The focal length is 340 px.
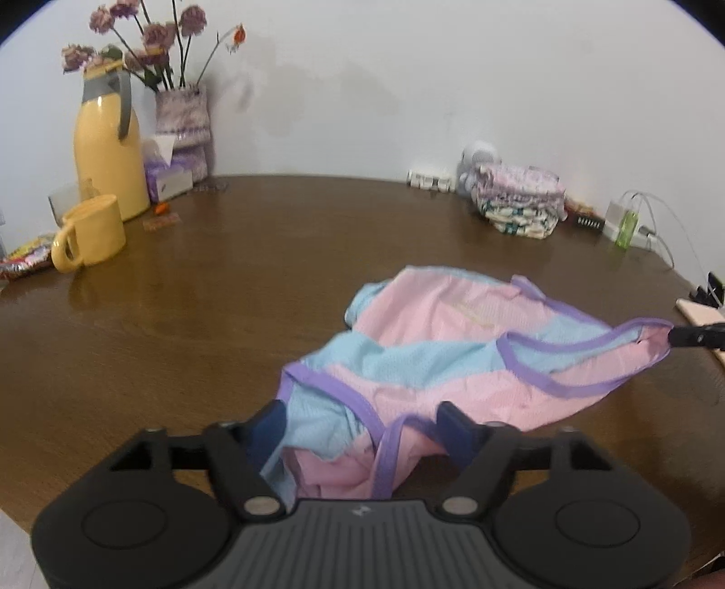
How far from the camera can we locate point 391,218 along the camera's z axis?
51.1 cm

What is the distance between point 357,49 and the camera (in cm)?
53.0

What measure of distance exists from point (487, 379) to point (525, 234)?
1.284 ft

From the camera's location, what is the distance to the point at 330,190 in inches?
24.18

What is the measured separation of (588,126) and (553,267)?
483mm

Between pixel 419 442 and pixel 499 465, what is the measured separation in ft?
0.36

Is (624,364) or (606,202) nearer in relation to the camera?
(624,364)

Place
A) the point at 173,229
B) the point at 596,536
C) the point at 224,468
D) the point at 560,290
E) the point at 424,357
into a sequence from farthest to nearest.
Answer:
the point at 173,229 > the point at 560,290 > the point at 424,357 > the point at 224,468 > the point at 596,536

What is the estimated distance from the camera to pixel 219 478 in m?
0.07

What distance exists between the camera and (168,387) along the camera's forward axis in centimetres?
22.3

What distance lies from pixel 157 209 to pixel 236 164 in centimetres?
29.1

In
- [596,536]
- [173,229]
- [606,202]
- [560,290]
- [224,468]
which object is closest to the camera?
[596,536]

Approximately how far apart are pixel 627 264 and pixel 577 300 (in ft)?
0.98

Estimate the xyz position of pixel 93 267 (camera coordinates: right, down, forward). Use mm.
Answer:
(-374, -86, 352)

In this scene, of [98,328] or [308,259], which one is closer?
[98,328]

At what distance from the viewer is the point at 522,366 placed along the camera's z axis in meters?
0.24

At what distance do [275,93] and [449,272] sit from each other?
61.1 centimetres

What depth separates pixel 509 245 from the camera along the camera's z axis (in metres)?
0.48

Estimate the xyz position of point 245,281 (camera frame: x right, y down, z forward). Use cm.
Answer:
(-12.3, -5.0, 33.9)

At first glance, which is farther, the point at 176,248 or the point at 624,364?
the point at 176,248

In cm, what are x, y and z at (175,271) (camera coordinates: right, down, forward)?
(-22.0, -6.8, 34.9)

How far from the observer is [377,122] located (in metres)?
0.64

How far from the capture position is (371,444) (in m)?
0.18
